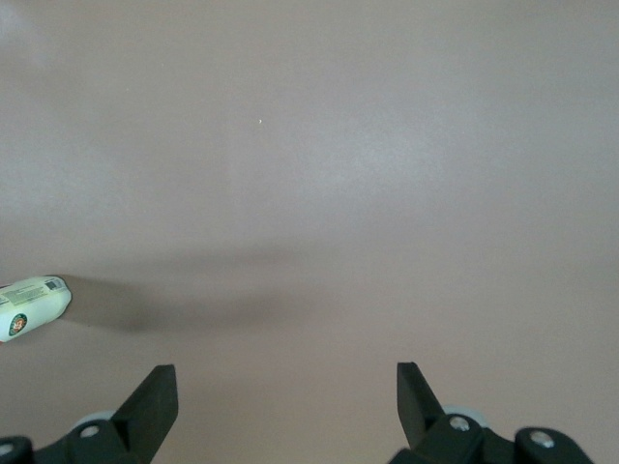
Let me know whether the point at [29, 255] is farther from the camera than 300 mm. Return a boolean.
true

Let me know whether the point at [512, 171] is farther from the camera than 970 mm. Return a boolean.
false

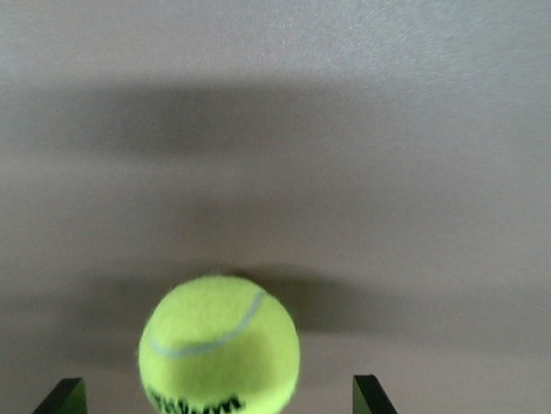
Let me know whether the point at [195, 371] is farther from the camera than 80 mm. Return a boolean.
true

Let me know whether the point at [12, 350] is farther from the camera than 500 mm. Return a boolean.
false

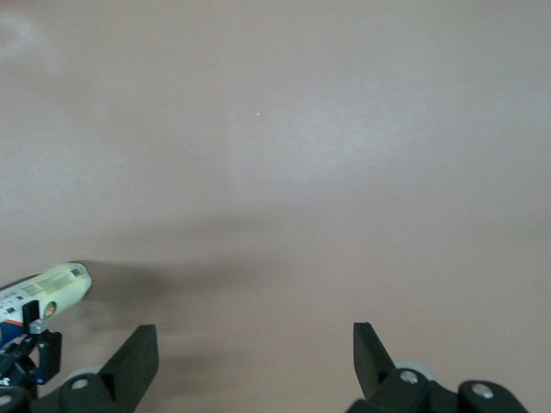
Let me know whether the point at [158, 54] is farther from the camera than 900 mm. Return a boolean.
false

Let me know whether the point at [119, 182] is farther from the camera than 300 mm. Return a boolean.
true

